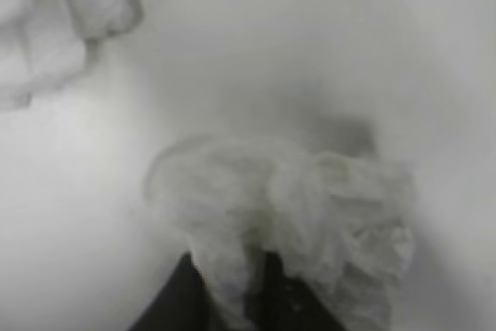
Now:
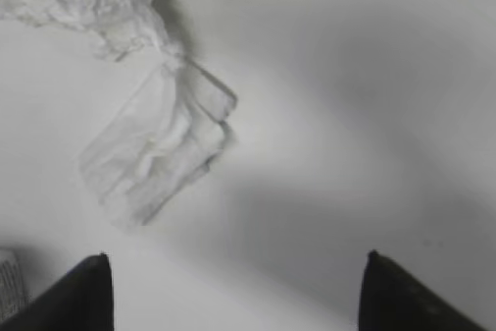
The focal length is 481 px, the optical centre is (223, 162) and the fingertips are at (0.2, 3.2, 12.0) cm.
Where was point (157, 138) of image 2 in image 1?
out of view
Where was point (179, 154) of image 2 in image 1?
out of view
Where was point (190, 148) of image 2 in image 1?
[7, 56]
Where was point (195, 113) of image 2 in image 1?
out of view
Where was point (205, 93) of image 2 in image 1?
out of view
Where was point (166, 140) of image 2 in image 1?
out of view
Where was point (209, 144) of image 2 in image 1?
[47, 69]
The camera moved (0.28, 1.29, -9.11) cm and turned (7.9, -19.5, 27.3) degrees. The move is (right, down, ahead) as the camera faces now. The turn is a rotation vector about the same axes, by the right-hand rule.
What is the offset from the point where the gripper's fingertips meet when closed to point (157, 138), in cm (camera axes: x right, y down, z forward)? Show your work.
Match in image 1: out of view, so can't triangulate
Depth ≈ 19.8 cm
Right of the camera = (x − centre x) × depth ÷ focal length = (157 − 223) × 19.8 ÷ 481 = -2.7 cm
Down from the camera = (y − centre y) × depth ÷ focal length = (138 − 162) × 19.8 ÷ 481 = -1.0 cm
From the fingertips = (right, down, depth) − fingertips = (-2.7, -1.0, 19.8) − (0.2, 3.2, 12.0) = (-2.9, -4.2, 7.8) cm
Would the fingertips close on that exact spot? no
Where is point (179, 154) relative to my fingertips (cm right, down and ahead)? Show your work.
Match in image 1: out of view, so can't triangulate
Depth ≈ 20.4 cm
Right of the camera = (x − centre x) × depth ÷ focal length = (179 − 223) × 20.4 ÷ 481 = -1.9 cm
Down from the camera = (y − centre y) × depth ÷ focal length = (154 − 162) × 20.4 ÷ 481 = -0.3 cm
From the fingertips = (right, down, depth) − fingertips = (-1.9, -0.3, 20.4) − (0.2, 3.2, 12.0) = (-2.1, -3.5, 8.4) cm
Would the fingertips close on that exact spot? no
